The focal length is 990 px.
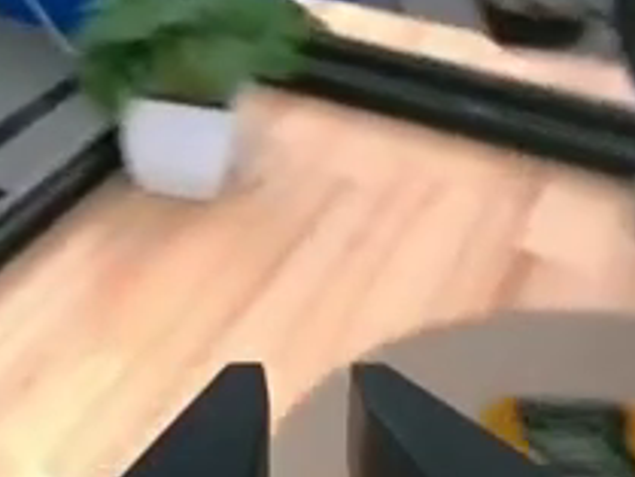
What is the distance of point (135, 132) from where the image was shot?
1.871 ft

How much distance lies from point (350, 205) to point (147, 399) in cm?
21.1

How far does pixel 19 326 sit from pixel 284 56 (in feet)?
0.675

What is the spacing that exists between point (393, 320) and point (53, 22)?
233.9 cm

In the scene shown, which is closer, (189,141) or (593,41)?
(593,41)

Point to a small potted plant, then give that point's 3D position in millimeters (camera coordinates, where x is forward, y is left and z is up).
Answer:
[183,68], at (534, 74, 93)

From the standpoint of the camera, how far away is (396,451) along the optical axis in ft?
0.280

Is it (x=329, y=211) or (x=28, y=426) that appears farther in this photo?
(x=329, y=211)

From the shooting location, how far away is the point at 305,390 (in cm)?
47.9

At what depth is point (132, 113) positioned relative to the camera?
562 mm

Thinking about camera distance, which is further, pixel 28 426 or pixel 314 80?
pixel 314 80

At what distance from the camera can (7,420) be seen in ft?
1.435

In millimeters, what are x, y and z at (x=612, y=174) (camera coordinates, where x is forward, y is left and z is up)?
(683, -195, 43)

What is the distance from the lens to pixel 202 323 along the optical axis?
51.0 centimetres

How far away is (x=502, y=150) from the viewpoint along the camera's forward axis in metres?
0.697

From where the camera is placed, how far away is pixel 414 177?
654 millimetres

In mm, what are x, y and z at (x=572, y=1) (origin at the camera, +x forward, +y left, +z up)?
(328, -82, 77)

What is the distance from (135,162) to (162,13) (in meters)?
0.102
